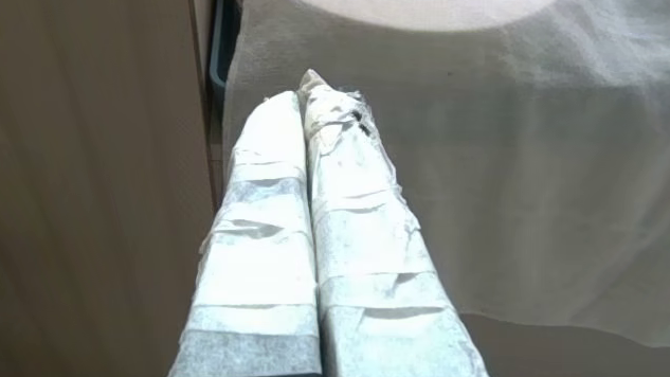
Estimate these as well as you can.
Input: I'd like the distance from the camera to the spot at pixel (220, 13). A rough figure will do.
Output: 42 centimeters.
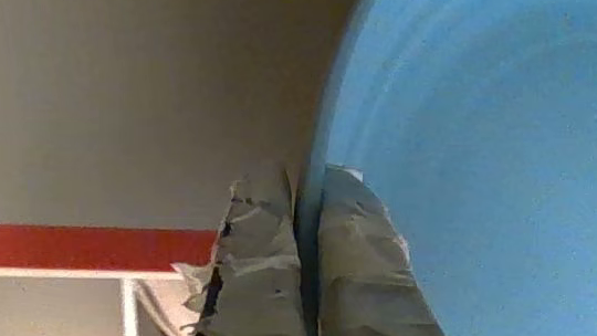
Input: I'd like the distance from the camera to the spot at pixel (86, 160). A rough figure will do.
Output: 15 centimeters.
